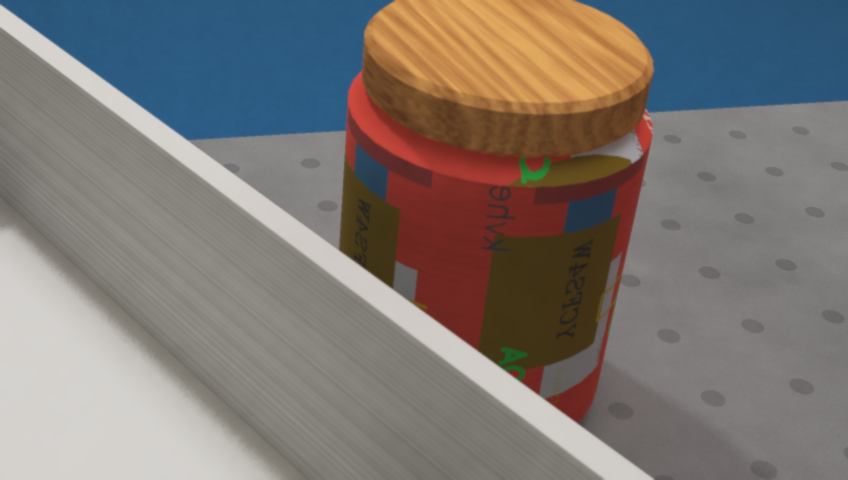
- the jar at <501, 176> observed depth: 29.1 centimetres.
- range to the spot at <499, 246>: 30.0 centimetres.
- depth margin the spot at <631, 245> over the spot at <594, 85>: 15.3 centimetres.
- the spot at <134, 28> z distance from camera: 225.2 centimetres.
- camera-to-spot at <237, 349> distance: 33.4 centimetres.
- 3D distance between the jar at <501, 176> and the spot at <631, 245>: 16.8 centimetres.
- the spot at <67, 329> range from camera: 37.3 centimetres.
